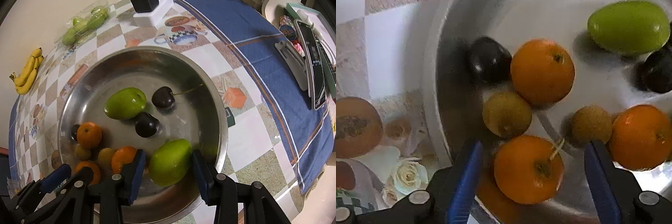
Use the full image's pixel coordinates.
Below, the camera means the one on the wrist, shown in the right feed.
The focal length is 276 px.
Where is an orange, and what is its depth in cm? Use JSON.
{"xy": [528, 169], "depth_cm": 12.7}
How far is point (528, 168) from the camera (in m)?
0.13
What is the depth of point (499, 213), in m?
0.12
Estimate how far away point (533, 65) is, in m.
0.14
